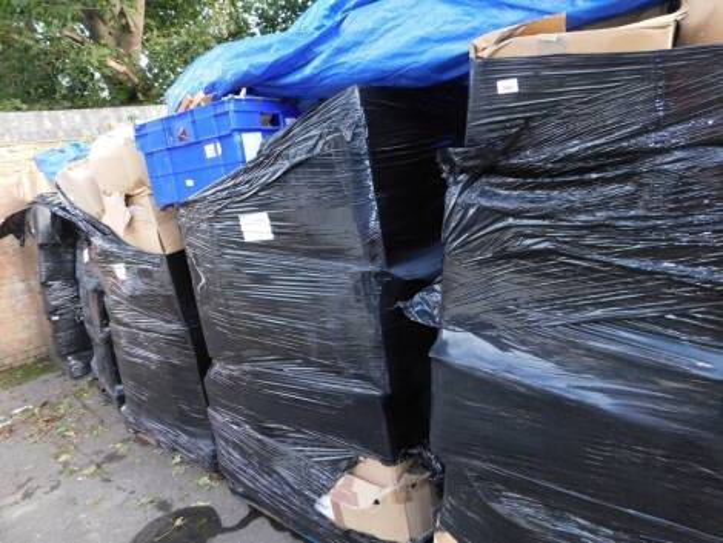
| max dimension of the blue plastic crate located at <206, 143> | 61cm |
| the black wrapped bale located at <148, 337> depth estimate | 389cm |
| the cardboard box located at <142, 223> distance from the black wrapped bale located at <148, 337> | 60cm |
| estimated depth of the blue plastic crate located at <206, 143> | 309cm |
| the black wrapped bale located at <148, 337> measured length | 151cm |
